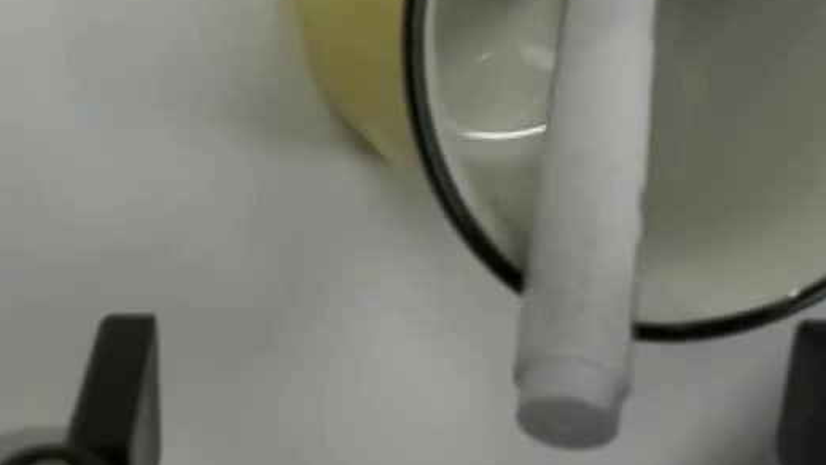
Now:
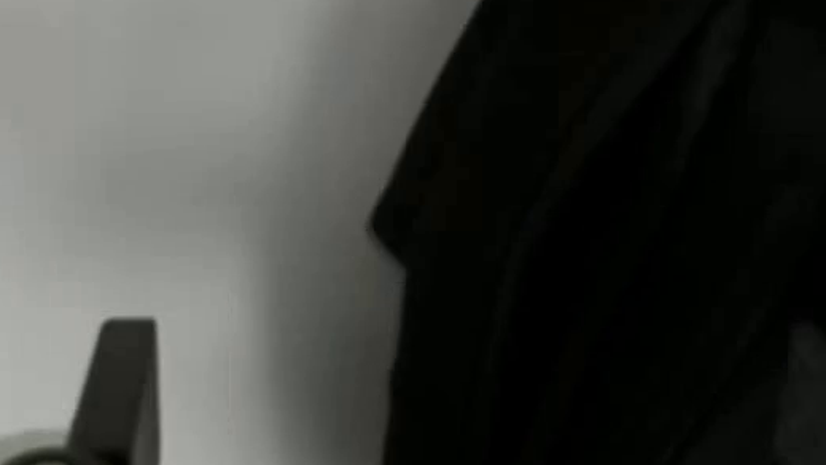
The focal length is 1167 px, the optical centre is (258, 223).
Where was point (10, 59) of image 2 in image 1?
out of view
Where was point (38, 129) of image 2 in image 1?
out of view
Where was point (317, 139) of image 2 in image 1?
out of view
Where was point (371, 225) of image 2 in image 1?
out of view
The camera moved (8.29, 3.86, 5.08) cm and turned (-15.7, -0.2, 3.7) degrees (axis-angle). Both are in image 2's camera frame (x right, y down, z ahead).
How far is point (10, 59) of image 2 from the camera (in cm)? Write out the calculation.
Match in image 1: out of view, so can't triangulate
Estimated depth ≈ 24.6 cm
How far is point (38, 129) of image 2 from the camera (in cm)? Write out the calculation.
Match in image 1: out of view, so can't triangulate
Estimated depth ≈ 25.6 cm
